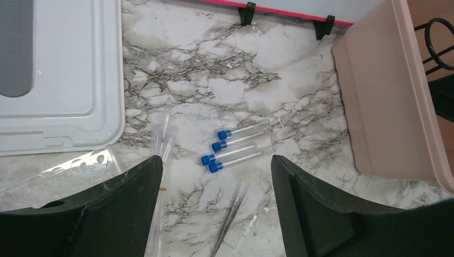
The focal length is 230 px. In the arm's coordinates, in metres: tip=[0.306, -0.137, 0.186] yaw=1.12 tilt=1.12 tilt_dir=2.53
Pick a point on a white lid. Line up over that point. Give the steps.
White lid: at (65, 118)
Where the gripper would land: (181, 172)
Offset right in the image ≈ -0.137 m
Offset up in the image ≈ 0.058 m
Image right, in the arm's axes = (cos(yaw), sin(yaw)) = (cos(1.12), sin(1.12)) = (0.436, 0.900)
Image up, in the arm's axes = (-sin(yaw), cos(yaw)) = (-0.900, 0.436)
Move = offset right × image right + offset up × image up = -0.137 × (0.436, 0.900) + 0.058 × (-0.900, 0.436) = (-0.112, -0.098) m
Goal = tip + move = (0.306, -0.137) + (-0.112, -0.098) = (0.194, -0.235) m
Length of the move = √((-0.112)² + (-0.098)²) = 0.149 m
Lined up already (within 0.02 m)? 0.149 ≥ 0.02, so no
